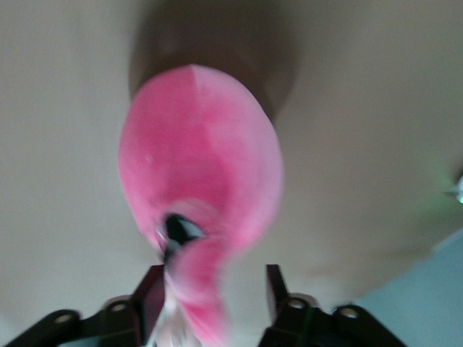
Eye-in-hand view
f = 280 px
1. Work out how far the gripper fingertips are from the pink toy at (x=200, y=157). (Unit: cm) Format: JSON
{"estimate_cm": 8.2}
